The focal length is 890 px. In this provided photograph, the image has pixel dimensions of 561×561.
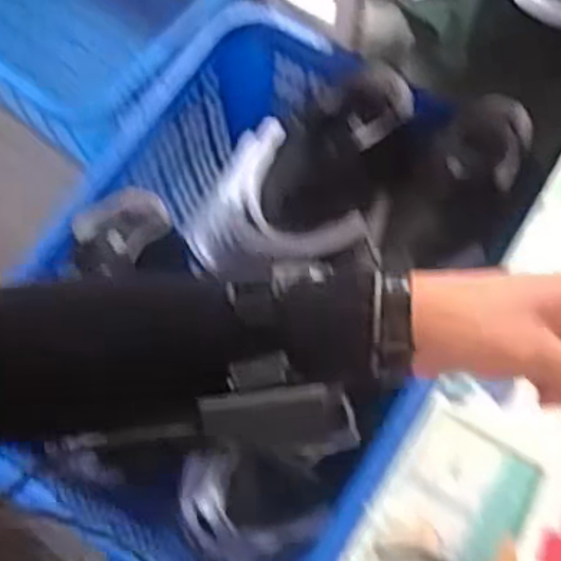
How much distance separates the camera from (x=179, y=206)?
5.303 feet

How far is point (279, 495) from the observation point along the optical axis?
1375mm

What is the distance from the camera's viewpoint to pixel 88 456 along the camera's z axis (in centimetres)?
145.4

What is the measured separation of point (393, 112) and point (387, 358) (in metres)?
0.819

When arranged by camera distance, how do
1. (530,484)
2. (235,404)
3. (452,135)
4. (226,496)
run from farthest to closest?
(226,496) → (452,135) → (530,484) → (235,404)

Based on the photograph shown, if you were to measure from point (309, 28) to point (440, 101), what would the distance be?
262 millimetres

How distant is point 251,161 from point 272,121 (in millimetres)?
81

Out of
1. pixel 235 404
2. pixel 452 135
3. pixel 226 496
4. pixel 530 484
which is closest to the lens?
pixel 235 404

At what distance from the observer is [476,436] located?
0.857m

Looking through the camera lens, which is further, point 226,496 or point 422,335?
point 226,496

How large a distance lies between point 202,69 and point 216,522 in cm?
72.3

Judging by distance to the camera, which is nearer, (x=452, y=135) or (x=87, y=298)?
(x=87, y=298)

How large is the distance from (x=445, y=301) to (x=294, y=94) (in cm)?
105.3

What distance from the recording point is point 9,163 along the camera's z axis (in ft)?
5.914

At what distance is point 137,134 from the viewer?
146.3cm

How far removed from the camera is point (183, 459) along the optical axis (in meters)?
1.410

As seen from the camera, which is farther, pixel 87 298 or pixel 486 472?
pixel 486 472

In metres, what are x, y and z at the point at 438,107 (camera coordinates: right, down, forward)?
(0.228, -0.252, 1.280)

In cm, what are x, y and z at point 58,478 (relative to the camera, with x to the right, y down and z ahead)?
(-35.9, 31.7, 146.3)

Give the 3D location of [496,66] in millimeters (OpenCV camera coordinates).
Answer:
(431, -426, 1752)

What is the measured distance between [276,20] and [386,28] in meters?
0.177

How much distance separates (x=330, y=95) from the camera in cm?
129.0

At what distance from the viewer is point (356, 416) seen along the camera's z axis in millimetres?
1250
